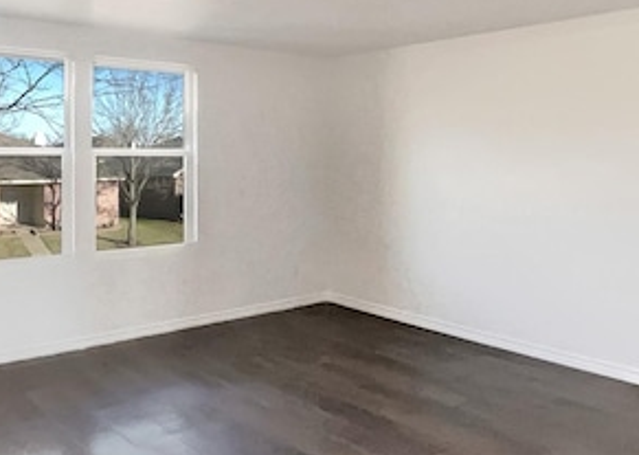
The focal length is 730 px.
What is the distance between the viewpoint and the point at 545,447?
11.9 feet

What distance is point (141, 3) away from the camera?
456cm

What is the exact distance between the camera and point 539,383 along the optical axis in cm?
467

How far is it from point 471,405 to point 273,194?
3027 mm

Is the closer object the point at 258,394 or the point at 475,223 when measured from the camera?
the point at 258,394

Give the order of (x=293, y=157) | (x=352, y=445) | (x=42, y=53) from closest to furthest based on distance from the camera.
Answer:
(x=352, y=445) < (x=42, y=53) < (x=293, y=157)

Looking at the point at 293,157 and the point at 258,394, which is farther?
the point at 293,157

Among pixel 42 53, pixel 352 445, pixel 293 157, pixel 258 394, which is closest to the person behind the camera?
pixel 352 445

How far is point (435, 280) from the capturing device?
6.05 m

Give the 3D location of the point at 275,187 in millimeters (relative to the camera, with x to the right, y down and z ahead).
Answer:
(-397, -329, 6628)

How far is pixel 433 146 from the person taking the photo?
6050 millimetres

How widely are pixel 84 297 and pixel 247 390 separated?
169 cm

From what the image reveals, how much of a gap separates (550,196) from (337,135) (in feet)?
7.60

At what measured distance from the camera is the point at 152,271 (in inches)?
229

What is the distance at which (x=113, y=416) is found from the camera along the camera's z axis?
396 cm

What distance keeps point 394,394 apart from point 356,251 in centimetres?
252

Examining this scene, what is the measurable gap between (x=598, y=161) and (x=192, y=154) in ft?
10.2

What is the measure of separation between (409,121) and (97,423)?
3641 mm

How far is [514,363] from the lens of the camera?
5117 mm

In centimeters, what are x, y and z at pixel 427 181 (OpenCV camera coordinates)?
(88, -35, 611)

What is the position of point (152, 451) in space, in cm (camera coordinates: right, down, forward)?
(-83, 111, 347)

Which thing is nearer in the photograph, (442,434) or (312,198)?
(442,434)

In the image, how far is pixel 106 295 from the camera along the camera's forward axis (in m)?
5.53
